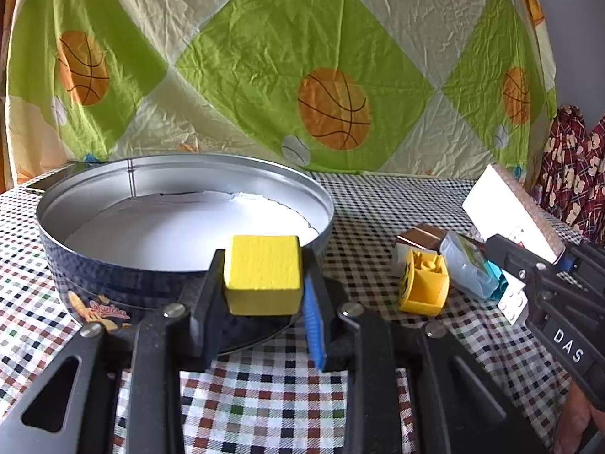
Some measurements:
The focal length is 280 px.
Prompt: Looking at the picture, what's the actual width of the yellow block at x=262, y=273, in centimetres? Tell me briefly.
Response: 2.9 centimeters

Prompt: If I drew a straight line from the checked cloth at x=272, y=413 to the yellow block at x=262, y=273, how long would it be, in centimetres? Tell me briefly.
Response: That's roughly 8.9 centimeters.

